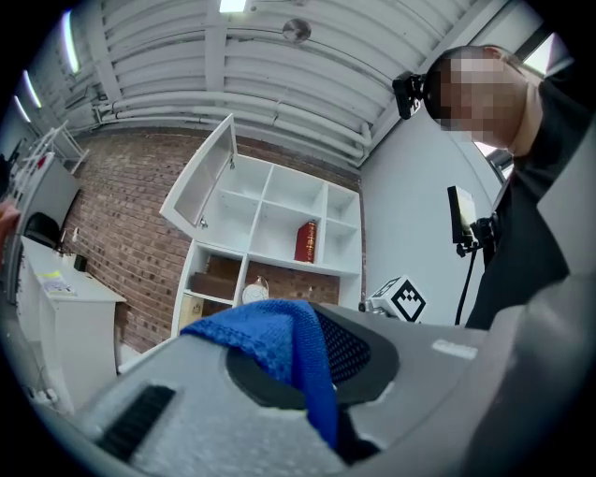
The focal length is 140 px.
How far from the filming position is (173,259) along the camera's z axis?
2.732ft

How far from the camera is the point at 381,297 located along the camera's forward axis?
0.565 feet

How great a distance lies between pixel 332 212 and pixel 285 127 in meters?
0.96

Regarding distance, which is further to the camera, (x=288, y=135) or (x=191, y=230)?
(x=288, y=135)

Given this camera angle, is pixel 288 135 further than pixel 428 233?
Yes

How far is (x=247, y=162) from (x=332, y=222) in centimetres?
74.3

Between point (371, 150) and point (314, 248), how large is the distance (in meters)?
1.46

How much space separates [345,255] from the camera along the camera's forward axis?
3.328 feet

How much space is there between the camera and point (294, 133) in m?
1.28

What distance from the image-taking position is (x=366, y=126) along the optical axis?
4.060ft

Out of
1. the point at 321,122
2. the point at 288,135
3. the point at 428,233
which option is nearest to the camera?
the point at 428,233

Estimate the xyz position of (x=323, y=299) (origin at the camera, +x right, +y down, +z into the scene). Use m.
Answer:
(0.198, 0.486, 1.056)

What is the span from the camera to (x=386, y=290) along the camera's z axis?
0.18 meters

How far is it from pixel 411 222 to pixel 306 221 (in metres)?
0.77

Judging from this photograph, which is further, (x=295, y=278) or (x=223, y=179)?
(x=295, y=278)

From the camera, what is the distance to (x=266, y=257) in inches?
29.31

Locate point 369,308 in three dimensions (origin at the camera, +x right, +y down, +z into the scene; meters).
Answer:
(0.109, 0.108, 0.191)

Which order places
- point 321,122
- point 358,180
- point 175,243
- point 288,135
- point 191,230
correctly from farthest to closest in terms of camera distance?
point 358,180
point 288,135
point 321,122
point 175,243
point 191,230

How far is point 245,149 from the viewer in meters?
1.29

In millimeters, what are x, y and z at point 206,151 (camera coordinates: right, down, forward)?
(-423, -397, 525)

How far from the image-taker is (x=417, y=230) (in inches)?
31.51

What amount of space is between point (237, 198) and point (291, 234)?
452 millimetres

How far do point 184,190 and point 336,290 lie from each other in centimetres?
117.6
